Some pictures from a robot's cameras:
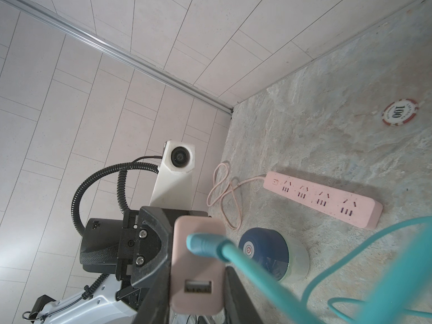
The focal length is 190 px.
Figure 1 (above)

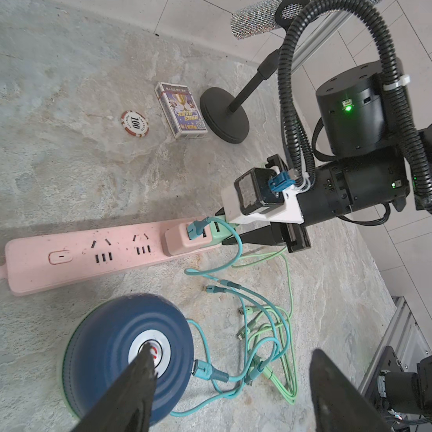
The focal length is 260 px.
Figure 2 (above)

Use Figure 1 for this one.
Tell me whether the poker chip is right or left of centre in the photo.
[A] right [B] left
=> A
